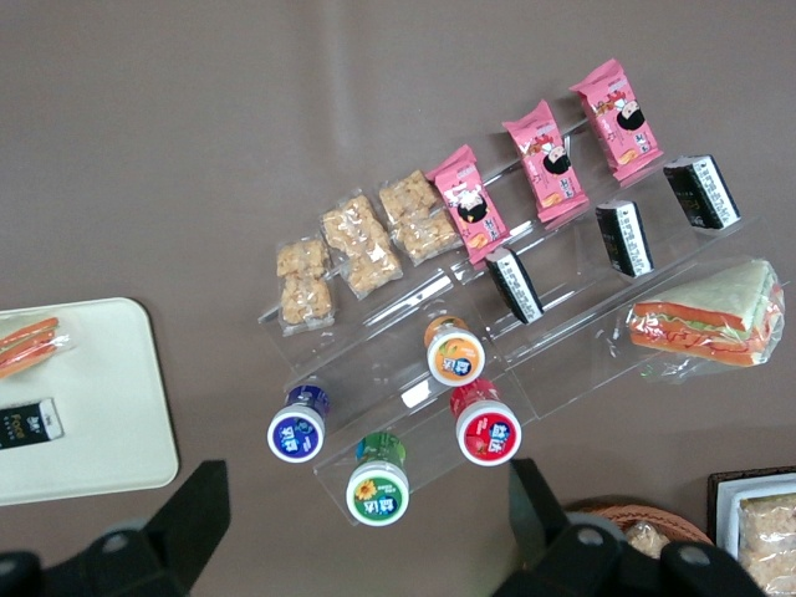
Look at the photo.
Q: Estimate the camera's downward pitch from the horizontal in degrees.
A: 81°
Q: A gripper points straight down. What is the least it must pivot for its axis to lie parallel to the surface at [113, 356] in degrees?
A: 90°
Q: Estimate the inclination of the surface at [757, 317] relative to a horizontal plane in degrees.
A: 40°
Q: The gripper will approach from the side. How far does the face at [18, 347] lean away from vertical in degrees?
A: 19°
